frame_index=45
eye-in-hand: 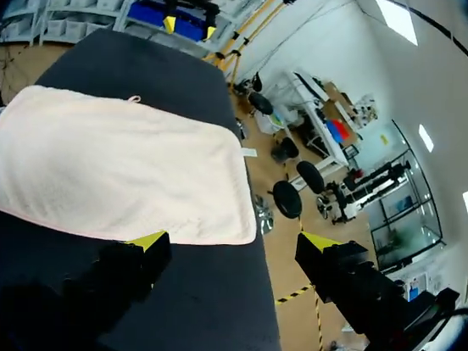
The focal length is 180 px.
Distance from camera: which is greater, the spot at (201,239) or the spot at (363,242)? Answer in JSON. {"answer": "spot at (363,242)"}
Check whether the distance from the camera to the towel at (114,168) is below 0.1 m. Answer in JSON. {"answer": false}
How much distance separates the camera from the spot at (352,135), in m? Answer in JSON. {"answer_m": 2.118}
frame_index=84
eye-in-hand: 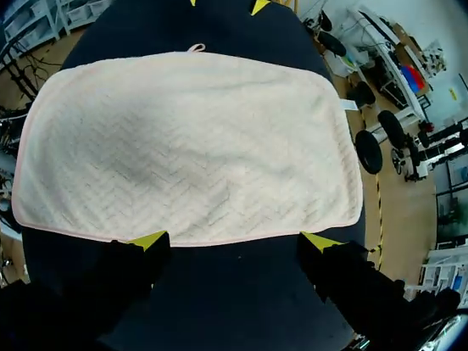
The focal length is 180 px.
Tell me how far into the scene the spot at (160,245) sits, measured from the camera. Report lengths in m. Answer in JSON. {"answer_m": 0.089}
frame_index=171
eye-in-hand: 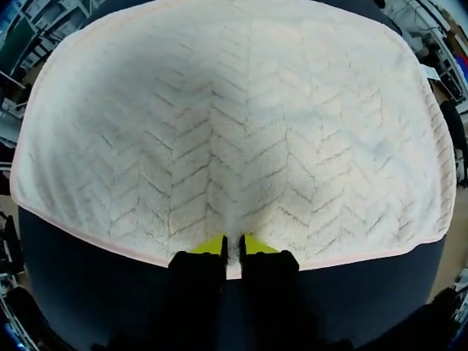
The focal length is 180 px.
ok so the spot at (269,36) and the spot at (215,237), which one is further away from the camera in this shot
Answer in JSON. {"answer": "spot at (269,36)"}
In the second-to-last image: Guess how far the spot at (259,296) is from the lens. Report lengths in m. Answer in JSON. {"answer_m": 0.214}
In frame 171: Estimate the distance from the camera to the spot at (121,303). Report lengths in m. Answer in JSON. {"answer_m": 0.104}
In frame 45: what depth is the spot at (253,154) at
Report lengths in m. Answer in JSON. {"answer_m": 0.532}
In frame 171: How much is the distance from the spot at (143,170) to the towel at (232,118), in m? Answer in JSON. {"answer_m": 0.073}
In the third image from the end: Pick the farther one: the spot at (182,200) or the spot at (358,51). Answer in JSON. {"answer": "spot at (358,51)"}
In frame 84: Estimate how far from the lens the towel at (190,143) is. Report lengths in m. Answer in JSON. {"answer_m": 0.241}
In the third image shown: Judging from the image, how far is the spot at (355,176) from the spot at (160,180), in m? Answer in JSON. {"answer_m": 0.140}
